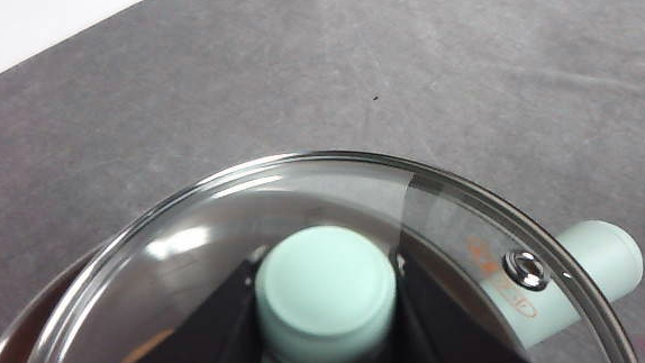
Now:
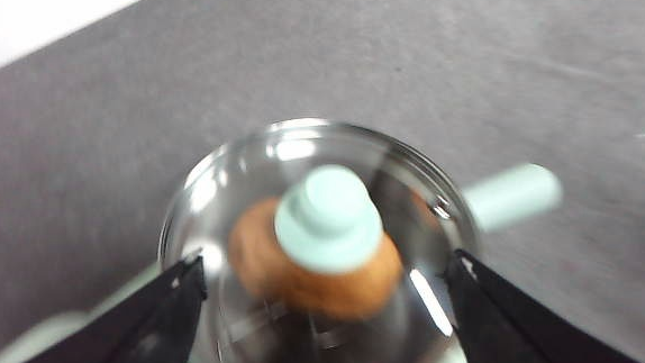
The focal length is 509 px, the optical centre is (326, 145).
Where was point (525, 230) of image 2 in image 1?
hidden
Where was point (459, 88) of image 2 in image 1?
[453, 113]
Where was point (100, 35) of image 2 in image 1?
[1, 91]
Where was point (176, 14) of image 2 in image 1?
[100, 57]
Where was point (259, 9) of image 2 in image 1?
[202, 43]
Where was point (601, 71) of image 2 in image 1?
[620, 77]
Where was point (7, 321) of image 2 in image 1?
out of view
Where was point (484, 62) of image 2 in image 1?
[480, 79]
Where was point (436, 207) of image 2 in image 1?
moved
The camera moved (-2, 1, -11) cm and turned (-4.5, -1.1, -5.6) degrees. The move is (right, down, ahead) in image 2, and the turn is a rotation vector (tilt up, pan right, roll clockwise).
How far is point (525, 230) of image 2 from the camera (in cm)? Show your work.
Same point in image 1: hidden, so can't triangulate
Depth by eye ≈ 43.4 cm
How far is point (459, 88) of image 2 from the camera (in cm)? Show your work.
Same point in image 1: (453, 113)
Lens distortion: small
Without the rotation = (453, 113) rotated by (4.5, 1.1, 5.6) degrees = (469, 86)
Parallax in x = 469 − 459 = 10 px
Pixels from centre = 469 − 326 = 143 px
Depth = (focal length × move right − pixels from centre × move ahead) / parallax = (509 × (-2) − 143 × (-11)) / 10 = (-1018 − (-1573)) / 10 = 555 / 10 = 55.5 cm
